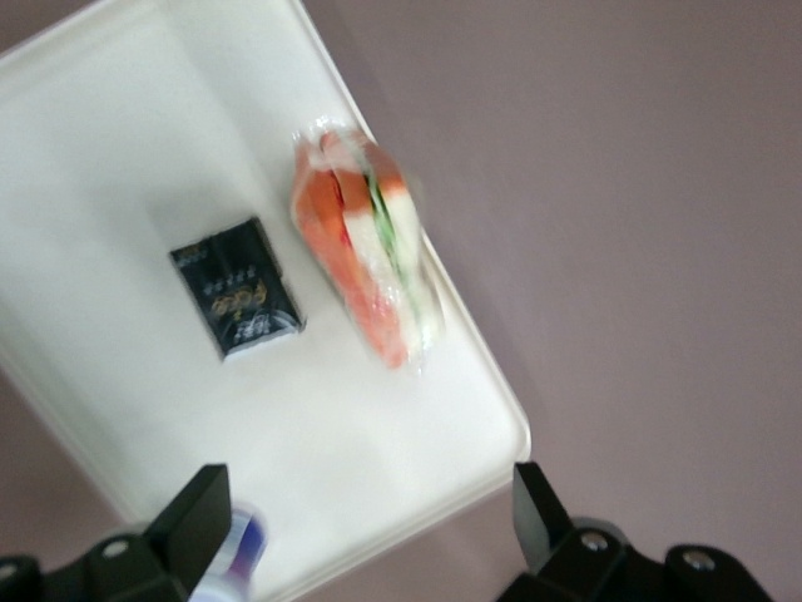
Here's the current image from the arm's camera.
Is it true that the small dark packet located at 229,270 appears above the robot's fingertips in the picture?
yes
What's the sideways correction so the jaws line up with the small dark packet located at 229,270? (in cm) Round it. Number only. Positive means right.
-9
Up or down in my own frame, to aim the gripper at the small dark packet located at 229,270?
up
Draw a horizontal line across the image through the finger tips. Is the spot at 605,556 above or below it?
below
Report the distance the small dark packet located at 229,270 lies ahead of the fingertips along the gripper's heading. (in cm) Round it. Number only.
13
